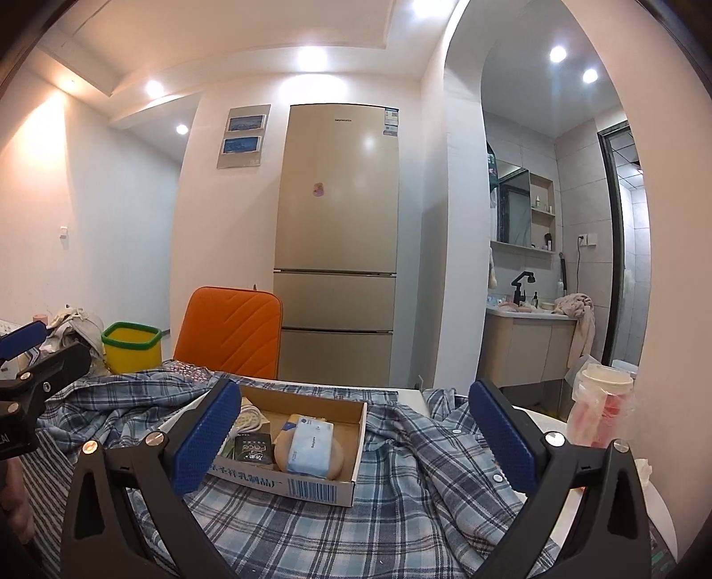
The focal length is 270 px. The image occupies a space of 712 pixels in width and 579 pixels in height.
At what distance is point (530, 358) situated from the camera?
1.290 metres

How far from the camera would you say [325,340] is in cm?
115.2

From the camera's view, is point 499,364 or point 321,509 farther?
point 499,364

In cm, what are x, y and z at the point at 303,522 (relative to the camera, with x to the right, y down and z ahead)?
(-5.0, 21.3, 19.5)

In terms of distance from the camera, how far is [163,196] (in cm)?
265.8

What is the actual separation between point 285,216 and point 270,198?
594mm

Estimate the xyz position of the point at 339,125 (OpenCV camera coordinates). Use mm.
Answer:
(-73, -797, 1064)

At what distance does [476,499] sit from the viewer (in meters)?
0.192

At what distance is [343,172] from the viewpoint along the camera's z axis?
109.0 centimetres

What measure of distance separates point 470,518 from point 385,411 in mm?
260

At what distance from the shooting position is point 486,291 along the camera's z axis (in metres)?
1.248

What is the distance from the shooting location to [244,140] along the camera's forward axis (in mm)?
1507

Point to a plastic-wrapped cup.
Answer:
(599,412)

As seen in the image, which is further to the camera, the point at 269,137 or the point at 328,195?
the point at 269,137

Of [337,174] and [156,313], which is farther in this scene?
[156,313]

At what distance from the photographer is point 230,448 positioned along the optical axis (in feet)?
0.934

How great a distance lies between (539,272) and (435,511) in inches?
78.32

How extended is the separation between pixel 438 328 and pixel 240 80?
2.224 meters
